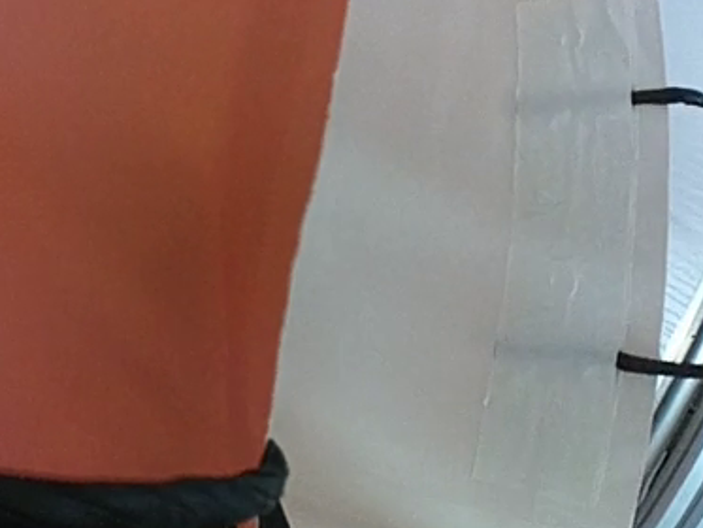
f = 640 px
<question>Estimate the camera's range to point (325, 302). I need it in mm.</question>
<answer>296 millimetres</answer>
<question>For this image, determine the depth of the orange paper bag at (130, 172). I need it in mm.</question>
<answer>133 millimetres</answer>
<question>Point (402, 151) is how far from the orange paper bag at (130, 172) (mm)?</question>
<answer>183 millimetres</answer>
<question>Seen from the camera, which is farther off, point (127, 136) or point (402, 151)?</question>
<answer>Point (402, 151)</answer>
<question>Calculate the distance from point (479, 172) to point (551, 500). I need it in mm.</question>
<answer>153 millimetres</answer>
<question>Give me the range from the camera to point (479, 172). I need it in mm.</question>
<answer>292 millimetres</answer>
